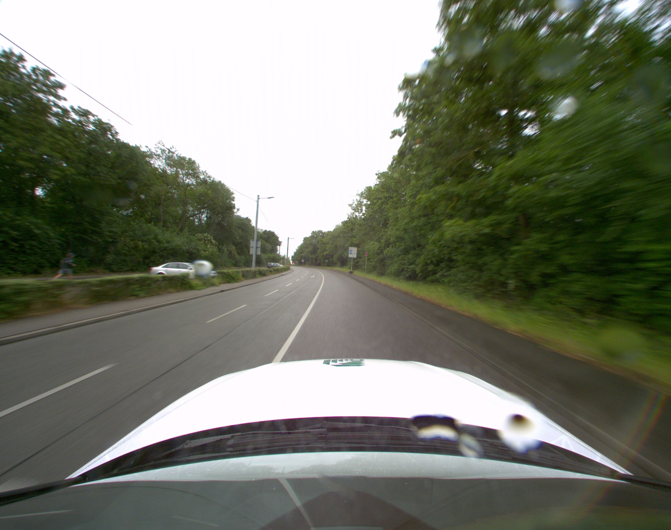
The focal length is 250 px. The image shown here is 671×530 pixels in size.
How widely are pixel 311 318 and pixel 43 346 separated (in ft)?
18.1

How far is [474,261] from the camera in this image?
1111cm

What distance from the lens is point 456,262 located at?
13.8m

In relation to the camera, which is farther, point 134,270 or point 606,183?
point 134,270

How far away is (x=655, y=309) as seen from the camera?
4547 mm

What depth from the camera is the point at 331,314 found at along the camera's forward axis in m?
7.81

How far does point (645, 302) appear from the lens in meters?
4.89

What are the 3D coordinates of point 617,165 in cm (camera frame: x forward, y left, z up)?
(411, -453, 159)

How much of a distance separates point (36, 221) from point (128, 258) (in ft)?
34.9

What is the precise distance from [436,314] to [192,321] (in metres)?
6.83

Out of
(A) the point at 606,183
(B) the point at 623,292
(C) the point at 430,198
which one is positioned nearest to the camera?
(A) the point at 606,183

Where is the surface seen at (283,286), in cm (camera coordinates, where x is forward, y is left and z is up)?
(1858, 422, -164)

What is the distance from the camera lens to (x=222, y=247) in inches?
2194

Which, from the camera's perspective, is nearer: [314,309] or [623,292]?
[623,292]

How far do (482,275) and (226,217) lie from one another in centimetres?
5920

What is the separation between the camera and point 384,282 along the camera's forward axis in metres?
18.9

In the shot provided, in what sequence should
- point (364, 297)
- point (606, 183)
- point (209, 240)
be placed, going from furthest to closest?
point (209, 240) → point (364, 297) → point (606, 183)

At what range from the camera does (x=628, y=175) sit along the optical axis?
4345 millimetres

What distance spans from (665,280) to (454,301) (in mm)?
4485

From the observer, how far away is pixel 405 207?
17594 millimetres

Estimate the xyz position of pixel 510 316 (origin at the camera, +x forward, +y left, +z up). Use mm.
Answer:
(5914, -4003, -1227)

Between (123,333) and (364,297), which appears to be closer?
(123,333)

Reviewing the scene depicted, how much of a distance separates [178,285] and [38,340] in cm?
827
